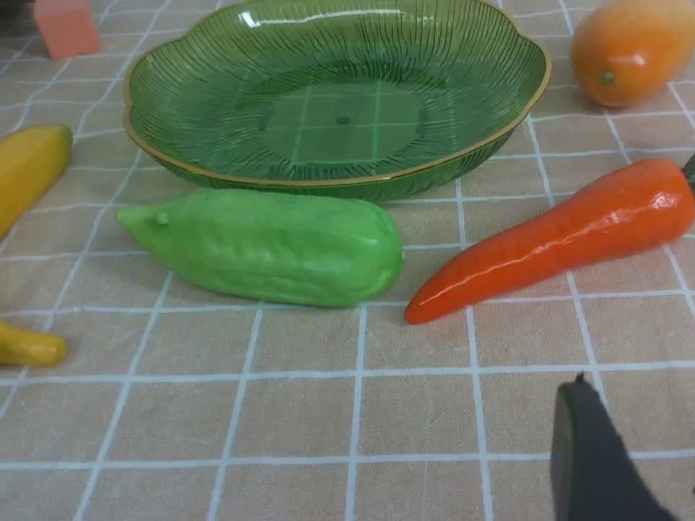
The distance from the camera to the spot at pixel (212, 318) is 0.31 m.
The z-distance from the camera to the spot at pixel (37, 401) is 0.28 m.
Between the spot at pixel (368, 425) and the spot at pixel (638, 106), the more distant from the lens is the spot at pixel (638, 106).
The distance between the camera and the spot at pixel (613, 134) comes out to 0.39 m.
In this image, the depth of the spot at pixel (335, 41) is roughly 0.48 m.
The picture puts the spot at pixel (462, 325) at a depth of 0.28 m.
